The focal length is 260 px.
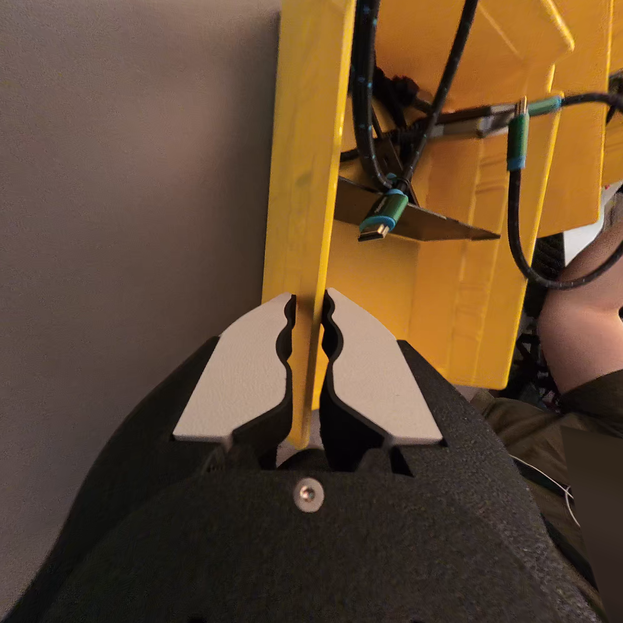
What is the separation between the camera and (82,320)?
0.15m

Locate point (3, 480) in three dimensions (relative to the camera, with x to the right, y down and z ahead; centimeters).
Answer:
(-17.2, 9.5, 14.6)

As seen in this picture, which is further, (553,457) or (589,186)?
(553,457)

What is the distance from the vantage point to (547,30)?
0.18 metres

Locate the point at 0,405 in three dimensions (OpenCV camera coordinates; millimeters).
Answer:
(-168, 50, 141)

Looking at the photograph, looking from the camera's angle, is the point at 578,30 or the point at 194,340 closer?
the point at 194,340

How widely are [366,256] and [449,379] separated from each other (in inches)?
5.86

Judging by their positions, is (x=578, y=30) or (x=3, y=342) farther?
(x=578, y=30)

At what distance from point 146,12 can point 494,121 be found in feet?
0.74

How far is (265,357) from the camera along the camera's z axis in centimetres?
8.6

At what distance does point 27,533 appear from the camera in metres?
0.15

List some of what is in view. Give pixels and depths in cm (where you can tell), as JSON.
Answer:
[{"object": "silver screw", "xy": [308, 495], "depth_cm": 5.2}, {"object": "olive-green sleeve", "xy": [553, 434]}]

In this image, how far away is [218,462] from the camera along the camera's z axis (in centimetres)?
6.1

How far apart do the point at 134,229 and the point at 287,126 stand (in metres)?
0.11

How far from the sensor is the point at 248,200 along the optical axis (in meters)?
0.19

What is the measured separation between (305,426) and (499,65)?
31.0cm

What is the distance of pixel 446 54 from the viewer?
0.20 meters

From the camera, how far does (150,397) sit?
0.236 feet
